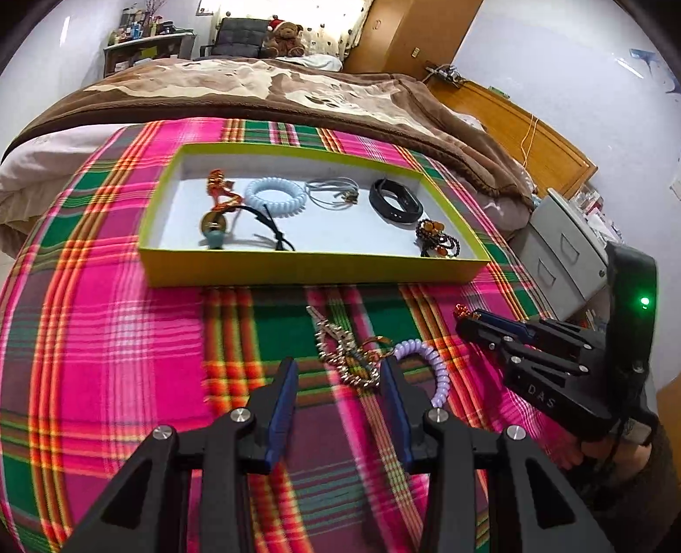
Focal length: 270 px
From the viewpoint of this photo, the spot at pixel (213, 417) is one hundred eight millimetres away.
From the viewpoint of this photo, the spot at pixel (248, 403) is eighty-three millimetres away.
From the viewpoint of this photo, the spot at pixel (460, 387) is one hundred sixty-five millimetres away.
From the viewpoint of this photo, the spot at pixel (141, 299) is one hundred thirty-one millimetres away.
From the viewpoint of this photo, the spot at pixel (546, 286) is seven hundred seventy-six millimetres away.
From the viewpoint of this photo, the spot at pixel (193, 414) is one hundred five millimetres away.
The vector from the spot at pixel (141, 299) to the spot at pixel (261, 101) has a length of four hundred eighty-nine millimetres.
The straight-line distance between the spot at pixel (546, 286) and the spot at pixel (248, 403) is one thousand fifty-two millimetres.
